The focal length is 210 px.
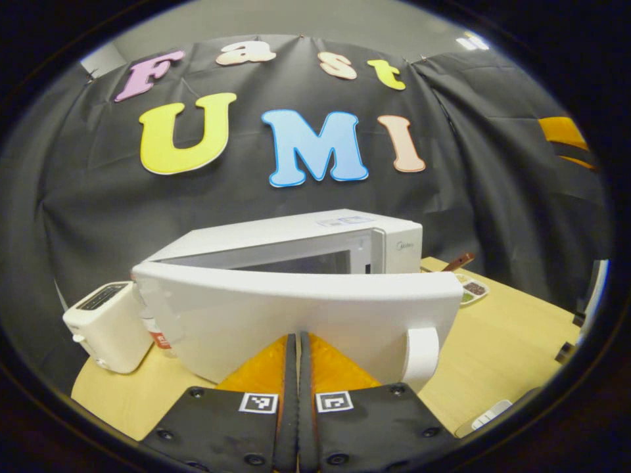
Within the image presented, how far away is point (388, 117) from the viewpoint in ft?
2.429

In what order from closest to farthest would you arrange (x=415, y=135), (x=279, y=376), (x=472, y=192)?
(x=279, y=376) → (x=415, y=135) → (x=472, y=192)

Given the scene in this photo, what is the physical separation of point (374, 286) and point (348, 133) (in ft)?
2.372

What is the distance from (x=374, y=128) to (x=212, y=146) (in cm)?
60.7

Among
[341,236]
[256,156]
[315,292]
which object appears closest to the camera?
[315,292]

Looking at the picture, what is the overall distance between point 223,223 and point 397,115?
0.902 meters

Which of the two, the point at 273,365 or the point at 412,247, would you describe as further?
the point at 412,247

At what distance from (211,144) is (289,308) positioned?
60.8 cm

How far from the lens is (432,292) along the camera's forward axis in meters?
0.120

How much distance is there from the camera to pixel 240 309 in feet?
0.493

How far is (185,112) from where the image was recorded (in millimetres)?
475

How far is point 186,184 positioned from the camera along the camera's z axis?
0.512 meters

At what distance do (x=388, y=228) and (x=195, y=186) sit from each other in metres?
0.529

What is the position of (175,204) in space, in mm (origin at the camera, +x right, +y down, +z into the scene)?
(-403, -109, 507)

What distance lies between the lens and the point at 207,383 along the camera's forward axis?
0.841ft

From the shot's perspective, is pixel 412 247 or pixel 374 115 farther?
pixel 374 115

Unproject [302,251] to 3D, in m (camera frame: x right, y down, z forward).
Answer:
(-0.017, 0.023, 0.273)

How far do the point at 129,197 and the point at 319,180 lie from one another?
24.19 inches

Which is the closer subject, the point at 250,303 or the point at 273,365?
the point at 273,365

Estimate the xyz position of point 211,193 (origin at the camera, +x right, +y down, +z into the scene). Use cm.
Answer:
(-30.0, -14.5, 54.5)

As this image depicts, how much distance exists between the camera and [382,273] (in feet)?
1.012

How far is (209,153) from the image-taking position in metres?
0.523

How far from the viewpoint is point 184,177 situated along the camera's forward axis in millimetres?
505
